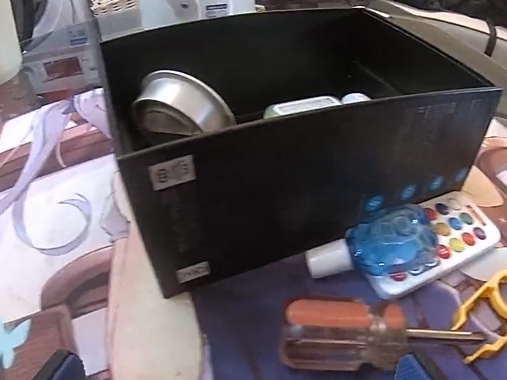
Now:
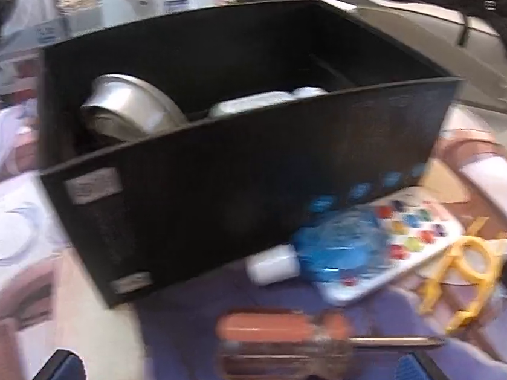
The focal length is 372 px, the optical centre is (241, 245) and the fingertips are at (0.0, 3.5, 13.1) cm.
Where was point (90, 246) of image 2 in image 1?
[156, 234]
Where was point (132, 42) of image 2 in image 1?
[184, 42]
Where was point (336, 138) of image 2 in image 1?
[386, 142]
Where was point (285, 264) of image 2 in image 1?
[340, 258]
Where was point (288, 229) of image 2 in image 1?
[343, 225]
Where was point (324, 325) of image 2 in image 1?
[380, 315]
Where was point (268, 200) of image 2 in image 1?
[322, 198]
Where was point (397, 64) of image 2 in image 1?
[441, 73]
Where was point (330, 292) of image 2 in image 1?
[381, 286]
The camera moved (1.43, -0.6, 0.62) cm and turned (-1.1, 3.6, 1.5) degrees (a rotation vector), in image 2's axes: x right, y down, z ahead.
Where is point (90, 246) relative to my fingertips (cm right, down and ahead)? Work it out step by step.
In image 1: (156, 234)
Lens distortion: too large to triangulate
Depth ≈ 11.5 cm
Right of the camera ≈ -4.9 cm
Down from the camera ≈ 0.0 cm
From the fingertips = (right, down, depth) - fingertips = (-4.9, 0.0, 11.5) - (0.0, 3.5, 13.1) = (-4.9, -3.5, -1.6) cm
Between the fingers? no
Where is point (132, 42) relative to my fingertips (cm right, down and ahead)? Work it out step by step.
In image 1: (184, 42)
Lens distortion: too large to triangulate
Depth ≈ 17.2 cm
Right of the camera ≈ -5.9 cm
Down from the camera ≈ -10.9 cm
From the fingertips = (right, down, depth) - fingertips = (-5.9, -10.9, 17.2) - (0.0, 3.5, 13.1) = (-5.9, -14.4, 4.1) cm
Between the fingers? no
